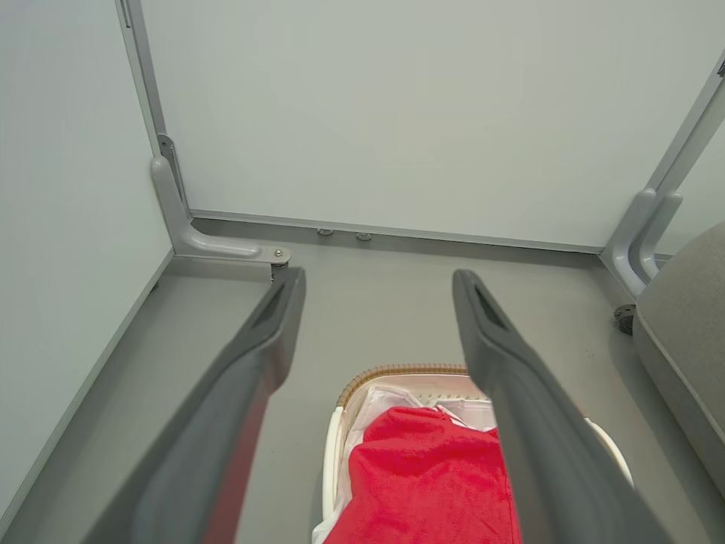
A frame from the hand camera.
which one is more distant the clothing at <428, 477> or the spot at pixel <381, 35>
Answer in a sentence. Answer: Ranking the clothing at <428, 477> and the spot at pixel <381, 35> by depth, the farther comes out as the spot at pixel <381, 35>.
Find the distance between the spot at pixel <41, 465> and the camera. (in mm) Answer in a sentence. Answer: The spot at pixel <41, 465> appears at a camera distance of 399 mm.
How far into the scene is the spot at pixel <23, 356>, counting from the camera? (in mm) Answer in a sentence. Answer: The spot at pixel <23, 356> sits 364 mm from the camera.
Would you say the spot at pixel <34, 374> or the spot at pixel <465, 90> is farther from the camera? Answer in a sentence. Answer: Ranking the spot at pixel <34, 374> and the spot at pixel <465, 90> by depth, the farther comes out as the spot at pixel <465, 90>.
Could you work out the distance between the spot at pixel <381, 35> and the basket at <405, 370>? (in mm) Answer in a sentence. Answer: The distance from the spot at pixel <381, 35> to the basket at <405, 370> is 508 mm.
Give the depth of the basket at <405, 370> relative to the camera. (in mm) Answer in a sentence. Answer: As far as I can tell, the basket at <405, 370> is 454 mm from the camera.
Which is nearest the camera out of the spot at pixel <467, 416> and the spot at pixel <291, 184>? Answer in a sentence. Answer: Comparing how far the spot at pixel <467, 416> and the spot at pixel <291, 184> are from the camera, the nearer is the spot at pixel <467, 416>.
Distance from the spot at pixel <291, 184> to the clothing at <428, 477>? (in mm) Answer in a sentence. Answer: The segment joining the clothing at <428, 477> and the spot at pixel <291, 184> has a length of 565 mm.
